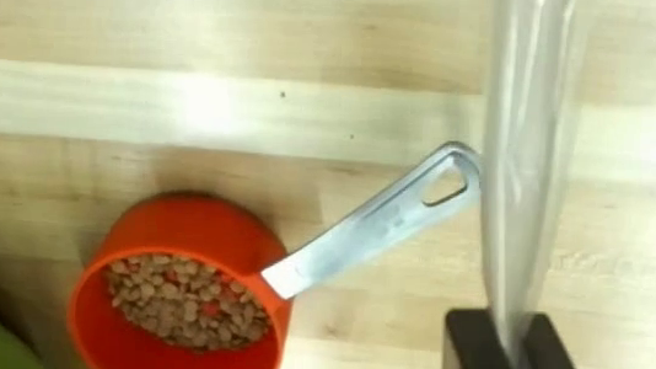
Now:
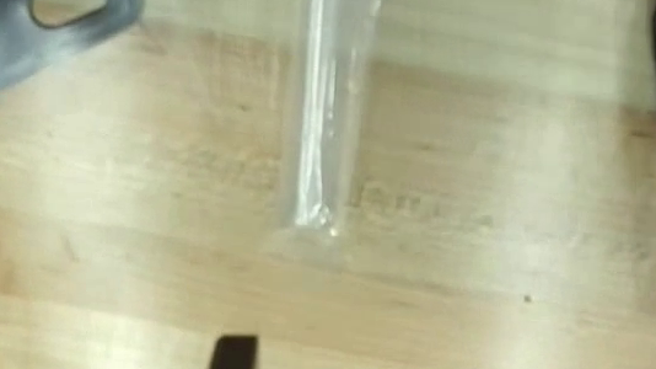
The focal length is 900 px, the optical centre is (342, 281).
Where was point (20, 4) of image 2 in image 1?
[414, 194]
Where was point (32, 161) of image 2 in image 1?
[383, 261]
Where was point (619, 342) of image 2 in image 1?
out of view
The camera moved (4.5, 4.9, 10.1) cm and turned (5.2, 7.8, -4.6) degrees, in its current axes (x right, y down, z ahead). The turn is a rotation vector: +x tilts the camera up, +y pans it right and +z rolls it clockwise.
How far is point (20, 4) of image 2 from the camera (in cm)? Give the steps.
Same point in image 1: (414, 194)
Lens distortion: small
Corrected for the turn = (414, 194) rotated by (-5.2, -7.8, 4.6) degrees = (295, 277)
Shift in x = 295 - 20 = 275 px
Pixels from centre = 295 - 342 = -47 px
Depth = (focal length * move right - pixels from centre * move ahead) / shift = (900 * 4.5 - (-47) * 10.1) / 275 = (4050 - (-474.7)) / 275 = 4524.7 / 275 = 16.5 cm
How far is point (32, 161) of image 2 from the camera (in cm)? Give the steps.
Same point in image 1: (383, 261)
Lens distortion: small
Corrected for the turn = (383, 261) rotated by (-5.2, -7.8, 4.6) degrees = (258, 341)
Shift in x = 258 - 32 = 226 px
Pixels from centre = 258 - 342 = -84 px
Depth = (focal length * move right - pixels from centre * move ahead) / shift = (900 * 4.5 - (-84) * 10.1) / 226 = (4050 - (-848.4)) / 226 = 4898.4 / 226 = 21.7 cm
